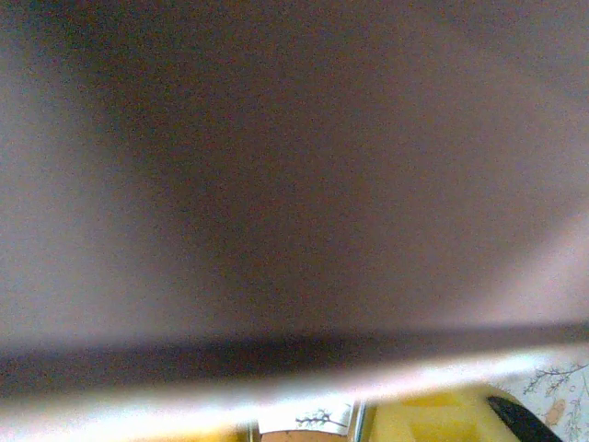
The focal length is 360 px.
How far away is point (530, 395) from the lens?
201mm

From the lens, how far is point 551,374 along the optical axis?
0.21 meters

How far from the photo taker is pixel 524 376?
0.19 meters

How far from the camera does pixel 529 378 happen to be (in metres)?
0.20

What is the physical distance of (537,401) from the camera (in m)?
0.21

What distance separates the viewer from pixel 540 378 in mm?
203

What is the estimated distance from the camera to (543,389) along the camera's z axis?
207mm

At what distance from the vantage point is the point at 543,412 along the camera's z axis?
212 millimetres
